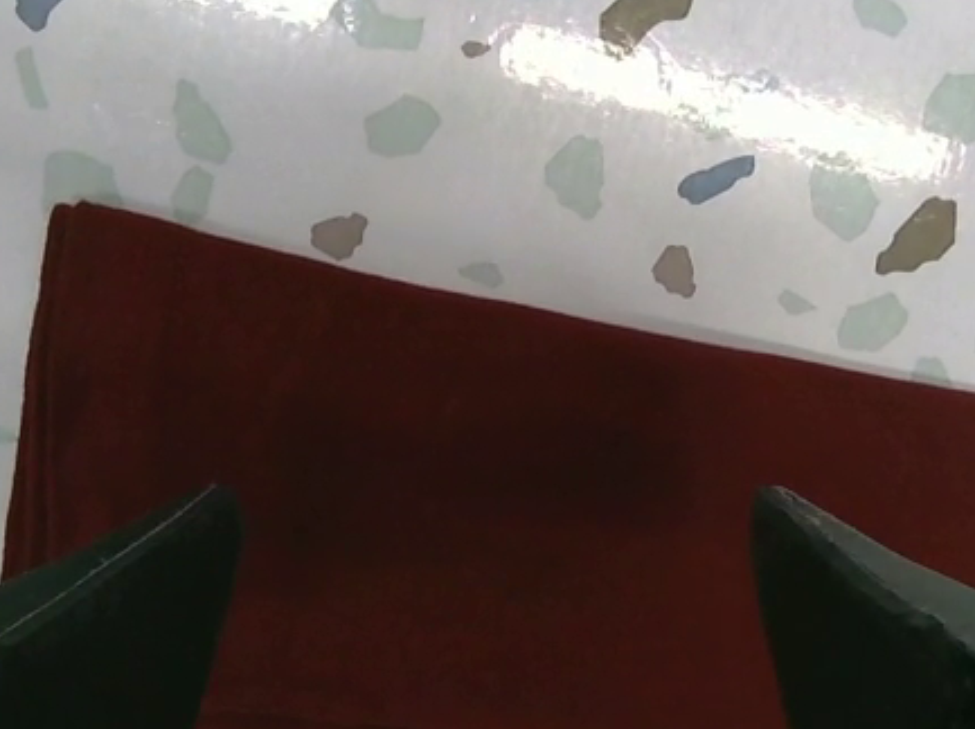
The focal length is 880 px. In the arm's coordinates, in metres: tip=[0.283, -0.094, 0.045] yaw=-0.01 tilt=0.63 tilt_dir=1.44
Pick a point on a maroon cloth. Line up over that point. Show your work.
Maroon cloth: pixel (496, 617)
Going straight down, the gripper lands at: (482, 446)
Gap right in the picture ≈ 0.003 m
Gap up in the picture ≈ -0.039 m
Picture right, in the arm's axes = (cos(yaw), sin(yaw)) = (cos(-0.01), sin(-0.01)) = (1.000, -0.010)
Picture up, in the arm's axes = (-sin(yaw), cos(yaw)) = (0.010, 1.000)
Move = gap right × picture right + gap up × picture up = 0.003 × (1.000, -0.010) + (-0.039) × (0.010, 1.000) = (0.003, -0.039) m
Target = tip + move = (0.283, -0.094) + (0.003, -0.039) = (0.286, -0.133) m
Length of the move = √(0.003² + (-0.039)²) = 0.039 m
Already lined up (within 0.02 m)? 0.039 ≥ 0.02, so no
